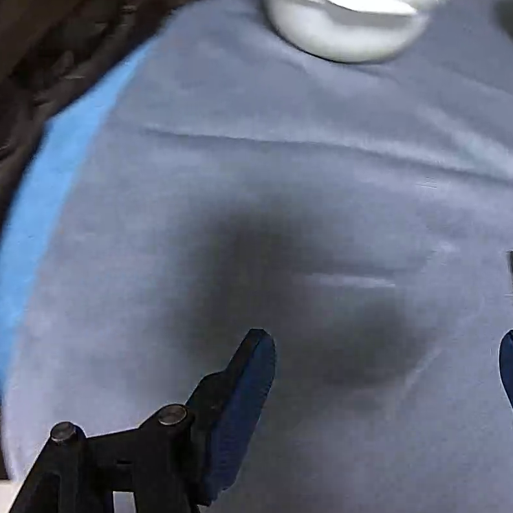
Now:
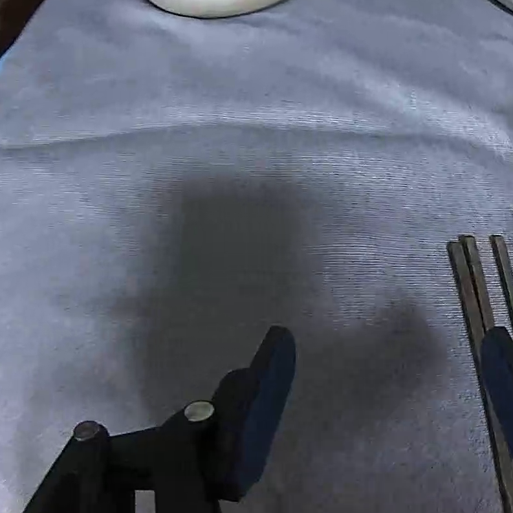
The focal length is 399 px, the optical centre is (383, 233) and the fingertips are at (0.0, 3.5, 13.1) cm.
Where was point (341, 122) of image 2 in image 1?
[437, 159]
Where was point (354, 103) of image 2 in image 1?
[446, 146]
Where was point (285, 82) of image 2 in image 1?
[396, 124]
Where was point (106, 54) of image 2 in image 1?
[243, 71]
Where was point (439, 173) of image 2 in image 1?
[503, 202]
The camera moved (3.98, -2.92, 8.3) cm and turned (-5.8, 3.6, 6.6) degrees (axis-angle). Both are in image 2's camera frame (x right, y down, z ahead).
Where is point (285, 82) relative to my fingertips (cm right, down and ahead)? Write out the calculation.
Match in image 1: (396, 124)
Lens distortion: too large to triangulate
Depth ≈ 22.8 cm
Right of the camera ≈ -6.1 cm
Down from the camera ≈ -9.3 cm
From the fingertips = (right, down, depth) - fingertips = (-6.1, -9.3, 22.8) - (0.0, 3.5, 13.1) = (-6.1, -12.8, 9.7) cm
If I closed now, would that point be between the fingertips? no
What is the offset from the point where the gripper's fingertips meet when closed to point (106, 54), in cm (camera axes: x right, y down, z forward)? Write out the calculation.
Match in image 1: (243, 71)
Lens distortion: too large to triangulate
Depth ≈ 21.2 cm
Right of the camera ≈ -19.9 cm
Down from the camera ≈ -12.9 cm
From the fingertips = (right, down, depth) - fingertips = (-19.9, -12.9, 21.2) - (0.0, 3.5, 13.1) = (-19.9, -16.4, 8.1) cm
If I closed now, would that point be between the fingertips? no
